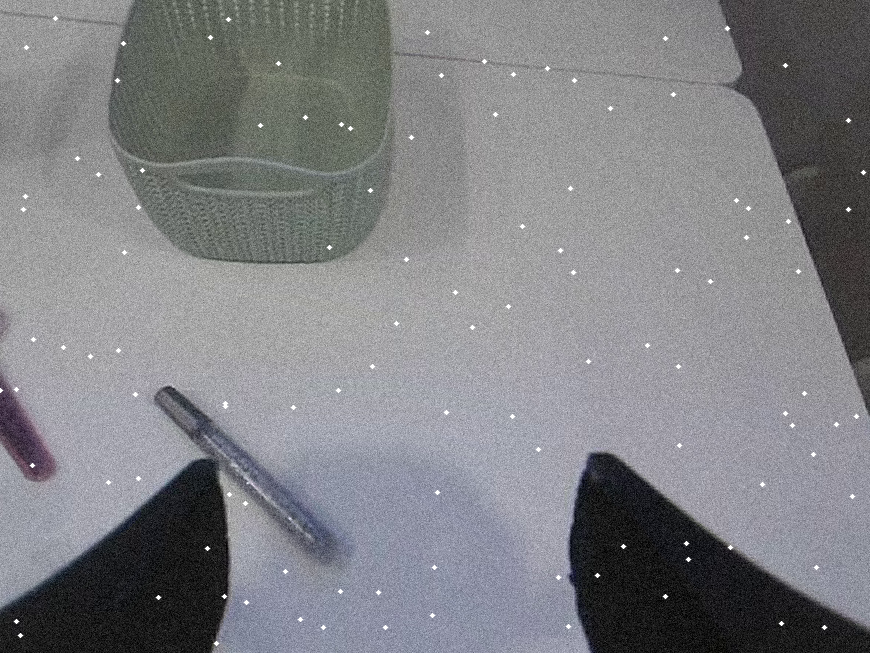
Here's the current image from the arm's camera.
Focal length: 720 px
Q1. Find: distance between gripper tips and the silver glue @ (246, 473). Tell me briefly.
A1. Distance from the fingertips to the silver glue @ (246, 473): 260 mm.

